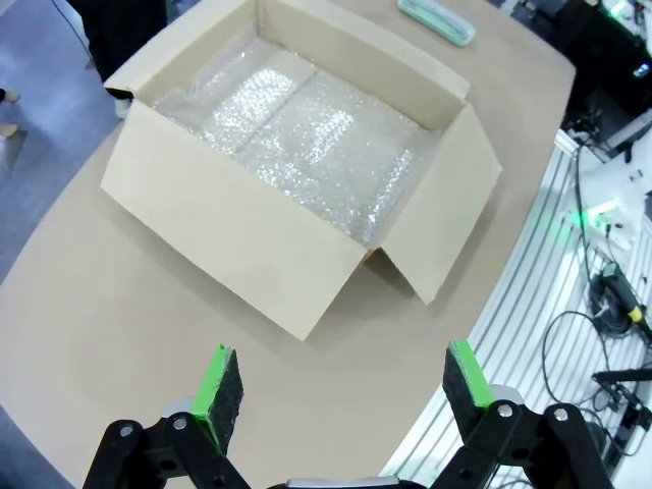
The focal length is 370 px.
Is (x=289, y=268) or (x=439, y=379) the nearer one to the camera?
(x=289, y=268)

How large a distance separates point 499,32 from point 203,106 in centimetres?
63.0

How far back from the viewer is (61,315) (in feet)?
1.345

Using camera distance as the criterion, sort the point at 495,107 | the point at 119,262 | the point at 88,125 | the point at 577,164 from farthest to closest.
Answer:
the point at 88,125, the point at 577,164, the point at 495,107, the point at 119,262

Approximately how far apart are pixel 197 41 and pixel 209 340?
15.89 inches

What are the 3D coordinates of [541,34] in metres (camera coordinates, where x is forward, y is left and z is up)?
(1.873, -1.447, 1.448)

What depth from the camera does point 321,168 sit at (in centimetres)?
49.5

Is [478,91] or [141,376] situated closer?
[141,376]

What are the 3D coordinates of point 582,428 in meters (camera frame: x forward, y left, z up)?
(0.083, -0.077, -0.054)

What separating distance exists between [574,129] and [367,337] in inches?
78.25

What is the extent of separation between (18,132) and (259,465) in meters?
1.968

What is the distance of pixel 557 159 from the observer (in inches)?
29.69

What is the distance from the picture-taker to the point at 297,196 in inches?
18.91

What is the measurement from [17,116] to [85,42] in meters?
0.553

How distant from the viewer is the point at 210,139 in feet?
1.594

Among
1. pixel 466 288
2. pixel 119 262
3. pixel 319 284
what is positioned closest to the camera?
pixel 319 284

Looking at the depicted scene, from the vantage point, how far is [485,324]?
62.7cm

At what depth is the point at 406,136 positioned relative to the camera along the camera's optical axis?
20.72 inches

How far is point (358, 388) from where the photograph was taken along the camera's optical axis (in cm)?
43.7

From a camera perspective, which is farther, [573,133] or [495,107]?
[573,133]

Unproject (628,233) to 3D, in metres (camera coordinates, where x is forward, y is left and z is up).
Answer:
(0.674, -0.725, 0.039)

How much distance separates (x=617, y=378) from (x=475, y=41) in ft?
2.373

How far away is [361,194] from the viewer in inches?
19.38
